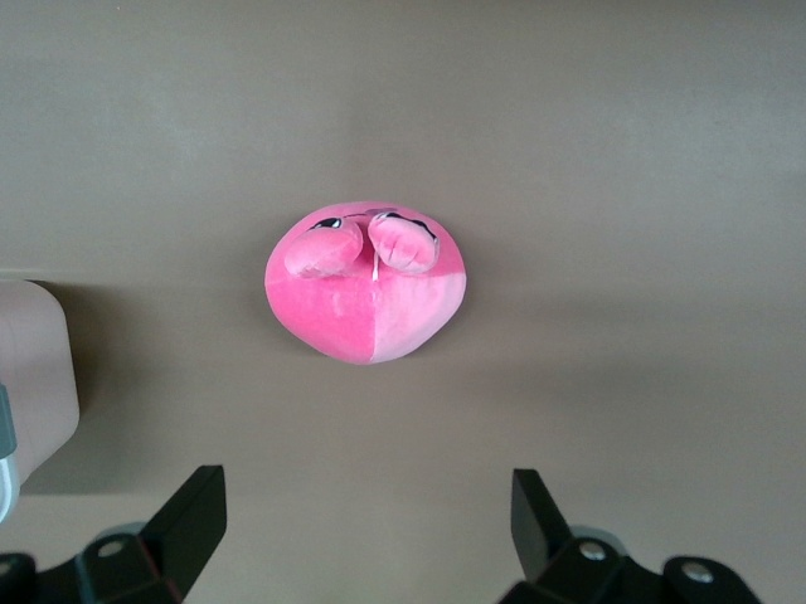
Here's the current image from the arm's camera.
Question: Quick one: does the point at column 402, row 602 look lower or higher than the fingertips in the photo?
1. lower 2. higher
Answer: 1

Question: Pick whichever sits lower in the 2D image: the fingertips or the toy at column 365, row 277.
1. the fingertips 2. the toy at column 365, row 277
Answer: 1

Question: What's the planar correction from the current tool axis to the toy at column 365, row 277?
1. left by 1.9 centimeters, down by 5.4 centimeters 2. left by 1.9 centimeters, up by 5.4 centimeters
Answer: 2

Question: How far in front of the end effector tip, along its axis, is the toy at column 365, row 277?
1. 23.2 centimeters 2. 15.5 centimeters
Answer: 1

